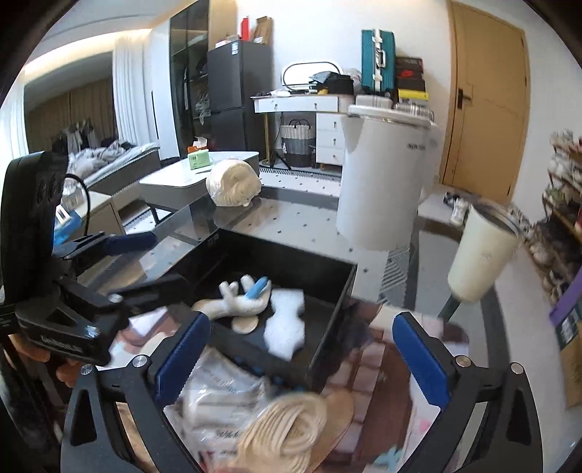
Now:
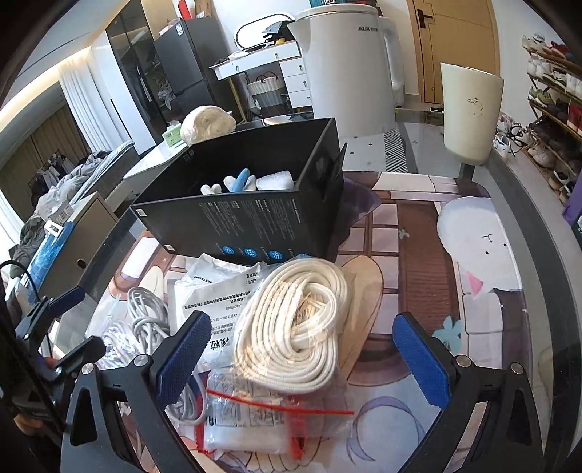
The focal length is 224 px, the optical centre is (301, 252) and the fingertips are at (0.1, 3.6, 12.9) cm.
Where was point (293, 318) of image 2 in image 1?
[285, 437]
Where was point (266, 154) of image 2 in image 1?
[286, 267]
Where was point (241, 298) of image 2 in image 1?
[245, 406]
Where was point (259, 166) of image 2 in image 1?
[278, 276]
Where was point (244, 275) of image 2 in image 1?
[250, 391]
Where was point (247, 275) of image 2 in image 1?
[253, 391]
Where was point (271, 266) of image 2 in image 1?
[273, 388]
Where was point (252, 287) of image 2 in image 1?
[256, 401]
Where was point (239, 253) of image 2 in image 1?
[247, 364]
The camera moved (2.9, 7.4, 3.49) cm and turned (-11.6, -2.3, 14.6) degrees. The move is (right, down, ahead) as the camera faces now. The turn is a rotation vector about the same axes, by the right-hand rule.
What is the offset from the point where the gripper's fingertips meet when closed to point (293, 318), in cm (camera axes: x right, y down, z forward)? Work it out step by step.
In image 1: (285, 437)
Lens distortion: too large to triangulate
Depth ≈ 11.3 cm
Right of the camera = (x − centre x) × depth / focal length = (293 − 301) × 11.3 / 224 = -0.4 cm
Down from the camera = (y − centre y) × depth / focal length = (318 − 252) × 11.3 / 224 = 3.3 cm
Offset = (right, down, depth) − fingertips = (-0.4, 3.3, 11.3) − (0.1, 3.6, 12.9) = (-0.5, -0.3, -1.6) cm
Would closing now pinch that exact spot? yes
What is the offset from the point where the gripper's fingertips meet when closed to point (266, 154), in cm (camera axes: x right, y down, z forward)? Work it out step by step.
In image 1: (286, 267)
Lens distortion: too large to triangulate
Depth ≈ 21.7 cm
Right of the camera ≈ -3.8 cm
Down from the camera ≈ -10.3 cm
Offset = (right, down, depth) − fingertips = (-3.8, -10.3, 21.7) − (0.1, 3.6, 12.9) = (-3.9, -13.9, 8.8) cm
Would closing now pinch that exact spot? no
